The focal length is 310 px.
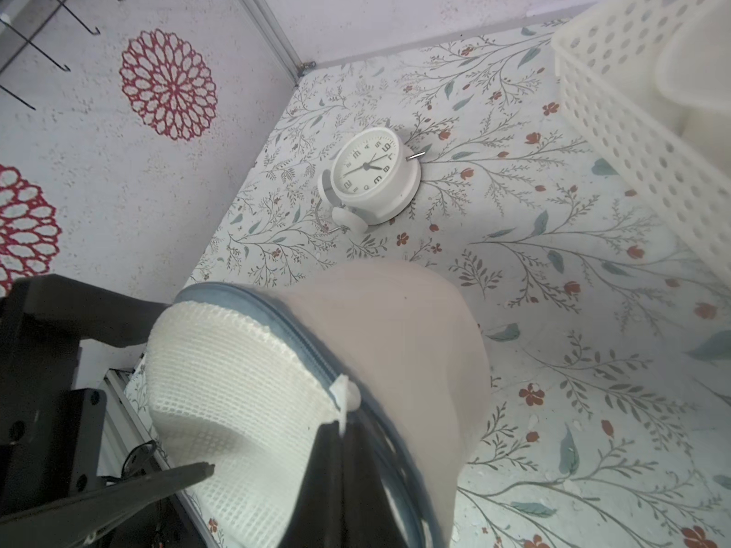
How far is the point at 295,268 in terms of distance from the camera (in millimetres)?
447

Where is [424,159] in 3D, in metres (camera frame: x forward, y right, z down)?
(0.419, 0.078, -0.145)

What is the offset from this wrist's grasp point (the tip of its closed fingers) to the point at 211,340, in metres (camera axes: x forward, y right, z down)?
(0.040, -0.064, -0.020)

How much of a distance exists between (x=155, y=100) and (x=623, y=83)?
0.687 meters

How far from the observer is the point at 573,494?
0.234m

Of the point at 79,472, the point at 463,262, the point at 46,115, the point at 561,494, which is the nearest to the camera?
the point at 79,472

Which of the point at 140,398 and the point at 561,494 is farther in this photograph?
the point at 140,398

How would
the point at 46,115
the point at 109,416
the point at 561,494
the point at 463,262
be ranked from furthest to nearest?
1. the point at 109,416
2. the point at 46,115
3. the point at 463,262
4. the point at 561,494

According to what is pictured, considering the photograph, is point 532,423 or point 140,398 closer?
point 532,423

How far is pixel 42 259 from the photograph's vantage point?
0.453 m

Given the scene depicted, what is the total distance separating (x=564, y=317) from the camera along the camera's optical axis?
278 mm

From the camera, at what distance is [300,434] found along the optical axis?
0.409 feet

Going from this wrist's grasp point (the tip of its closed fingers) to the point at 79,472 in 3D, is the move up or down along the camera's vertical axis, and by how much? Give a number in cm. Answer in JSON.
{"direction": "down", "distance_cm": 4.5}

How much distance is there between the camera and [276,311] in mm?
118

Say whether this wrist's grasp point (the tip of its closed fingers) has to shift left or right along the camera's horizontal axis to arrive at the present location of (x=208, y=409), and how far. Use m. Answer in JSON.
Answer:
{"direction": "left", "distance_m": 0.071}

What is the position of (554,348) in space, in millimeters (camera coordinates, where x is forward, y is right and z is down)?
(272, 157, 58)

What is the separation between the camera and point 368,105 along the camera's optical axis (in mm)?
523

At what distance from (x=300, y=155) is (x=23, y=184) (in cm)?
42.6

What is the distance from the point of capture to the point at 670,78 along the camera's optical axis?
0.294 m

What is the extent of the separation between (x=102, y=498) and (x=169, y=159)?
59.9cm

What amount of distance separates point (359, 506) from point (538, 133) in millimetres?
401

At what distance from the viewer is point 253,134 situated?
2.280 ft

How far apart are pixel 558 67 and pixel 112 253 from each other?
707 millimetres

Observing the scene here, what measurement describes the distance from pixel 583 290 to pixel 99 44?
0.725 m

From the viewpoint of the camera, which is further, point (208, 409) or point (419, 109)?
point (419, 109)

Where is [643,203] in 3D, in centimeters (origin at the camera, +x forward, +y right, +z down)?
(28.6, 24.1, -5.7)

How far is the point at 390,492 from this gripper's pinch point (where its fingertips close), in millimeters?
20
